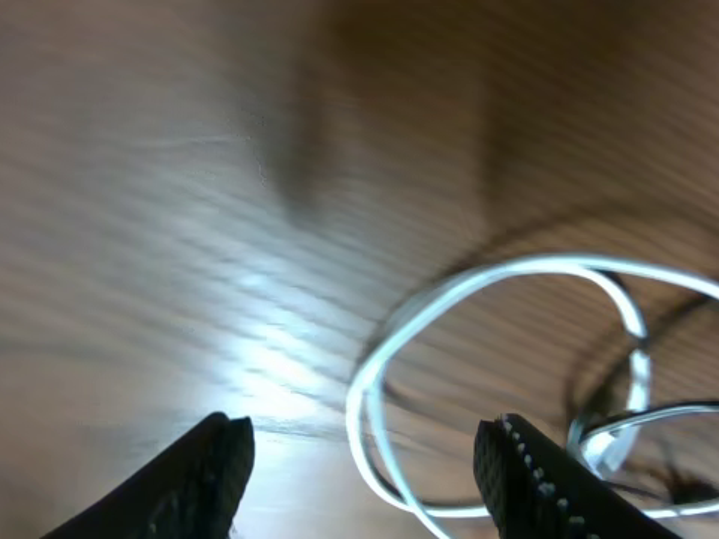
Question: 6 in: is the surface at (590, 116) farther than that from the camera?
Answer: No.

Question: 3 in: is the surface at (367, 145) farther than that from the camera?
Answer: Yes.

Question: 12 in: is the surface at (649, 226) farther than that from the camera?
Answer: No.

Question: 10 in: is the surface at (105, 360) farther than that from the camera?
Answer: No.

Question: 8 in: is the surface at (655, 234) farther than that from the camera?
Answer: No.

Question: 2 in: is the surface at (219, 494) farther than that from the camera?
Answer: Yes.

